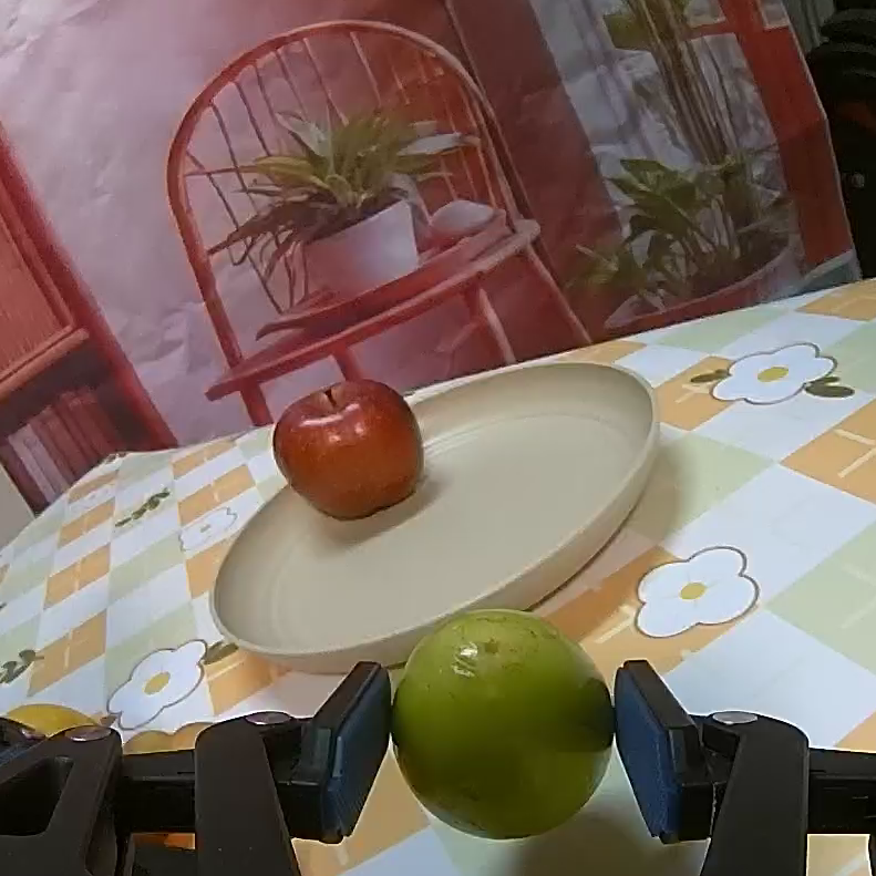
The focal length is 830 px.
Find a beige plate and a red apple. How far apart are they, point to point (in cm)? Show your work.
Beige plate: pixel (537, 460), depth ≈ 35.2 cm
Red apple: pixel (347, 445), depth ≈ 34.9 cm
Gap in the image plane ≈ 8.1 cm
Depth gap = 35.2 − 34.9 = 0.3 cm
Straight-line distance = √(gap in the image plane² + depth gap²) = √(8.1² + 0.3²) = 8.1 cm
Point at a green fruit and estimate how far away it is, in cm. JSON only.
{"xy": [500, 706], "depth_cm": 13.2}
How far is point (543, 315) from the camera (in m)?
1.069
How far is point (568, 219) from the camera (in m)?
1.038
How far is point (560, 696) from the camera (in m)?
0.135
